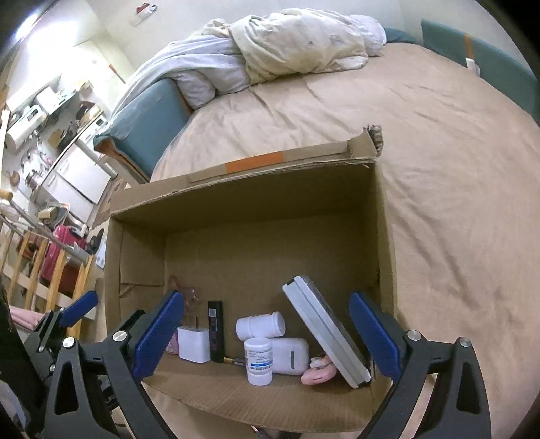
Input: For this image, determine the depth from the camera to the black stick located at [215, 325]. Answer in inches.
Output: about 9.0in
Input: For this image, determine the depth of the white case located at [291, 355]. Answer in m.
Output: about 0.182m
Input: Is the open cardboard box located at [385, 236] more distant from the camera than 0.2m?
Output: no
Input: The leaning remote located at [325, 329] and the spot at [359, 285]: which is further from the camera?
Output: the spot at [359, 285]
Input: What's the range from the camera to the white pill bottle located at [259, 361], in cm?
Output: about 16.8cm
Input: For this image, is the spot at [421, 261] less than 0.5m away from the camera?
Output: yes
